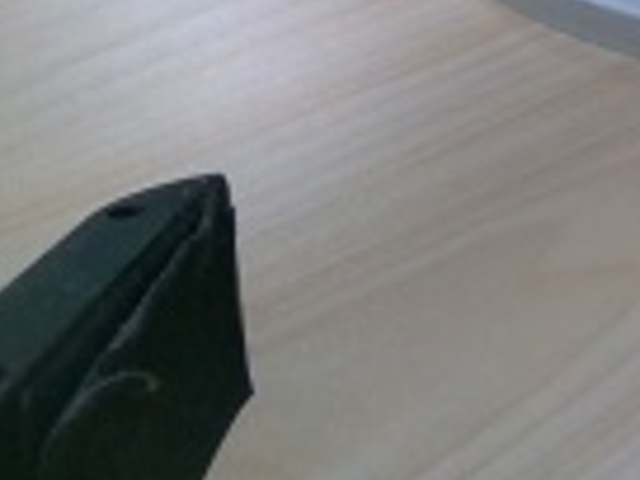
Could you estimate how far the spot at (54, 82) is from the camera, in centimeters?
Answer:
About 26.0 cm from the camera.
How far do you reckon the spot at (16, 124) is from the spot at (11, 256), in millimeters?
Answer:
Roughly 40 mm in a straight line.
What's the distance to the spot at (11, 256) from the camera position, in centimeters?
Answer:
Estimated at 22.4 cm.
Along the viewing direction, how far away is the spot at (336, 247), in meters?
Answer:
0.215 m from the camera.
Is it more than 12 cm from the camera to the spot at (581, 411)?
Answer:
Yes.
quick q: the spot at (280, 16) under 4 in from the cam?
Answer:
No.
